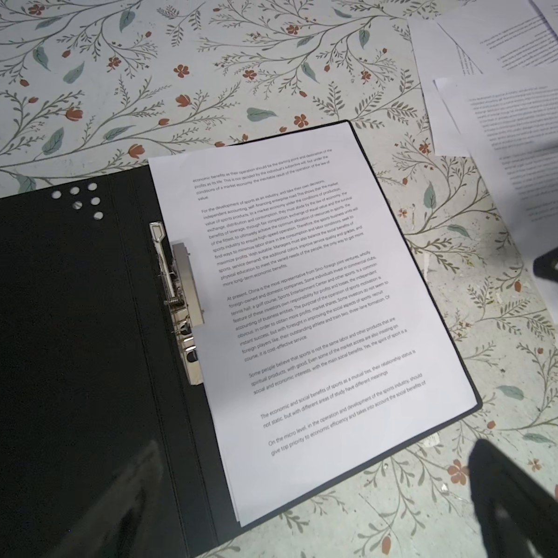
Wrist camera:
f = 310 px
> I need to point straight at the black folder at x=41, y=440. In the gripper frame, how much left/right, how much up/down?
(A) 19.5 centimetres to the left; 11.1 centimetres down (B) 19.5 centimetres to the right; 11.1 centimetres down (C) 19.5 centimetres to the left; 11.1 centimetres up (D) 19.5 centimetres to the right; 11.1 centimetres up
A
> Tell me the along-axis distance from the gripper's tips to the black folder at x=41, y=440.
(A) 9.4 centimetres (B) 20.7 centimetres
A
